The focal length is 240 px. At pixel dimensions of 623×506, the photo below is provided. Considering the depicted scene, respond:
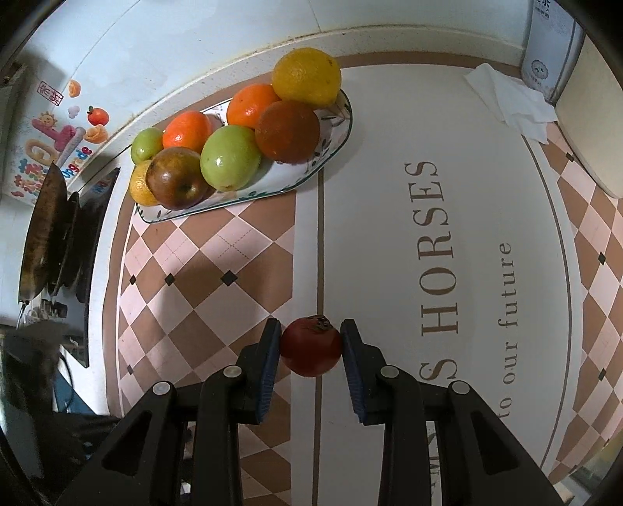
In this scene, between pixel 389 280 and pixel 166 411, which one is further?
pixel 389 280

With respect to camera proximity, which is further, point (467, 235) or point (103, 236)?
point (103, 236)

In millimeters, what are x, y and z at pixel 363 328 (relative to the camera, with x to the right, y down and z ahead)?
(38, 45, 164)

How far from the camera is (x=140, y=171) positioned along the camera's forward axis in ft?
0.67

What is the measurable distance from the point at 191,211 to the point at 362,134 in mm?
177

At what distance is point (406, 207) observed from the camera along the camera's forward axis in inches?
6.84

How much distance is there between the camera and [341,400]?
0.16 metres

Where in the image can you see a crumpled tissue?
[514,101]

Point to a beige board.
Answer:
(592, 148)

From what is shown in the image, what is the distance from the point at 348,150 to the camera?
200 millimetres

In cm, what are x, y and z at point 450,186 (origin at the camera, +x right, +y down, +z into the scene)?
(11.6, -6.5, 16.6)

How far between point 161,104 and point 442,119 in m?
0.43

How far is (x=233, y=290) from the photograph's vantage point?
20.1 centimetres

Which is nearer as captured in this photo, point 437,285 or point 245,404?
point 245,404

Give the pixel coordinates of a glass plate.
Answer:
[345,117]

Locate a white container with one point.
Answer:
(549, 47)

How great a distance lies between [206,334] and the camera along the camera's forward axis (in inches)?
7.88

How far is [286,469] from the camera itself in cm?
15.1

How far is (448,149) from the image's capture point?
17.2 centimetres

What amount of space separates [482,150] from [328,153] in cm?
14.7

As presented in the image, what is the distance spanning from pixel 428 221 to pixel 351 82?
19.7 cm
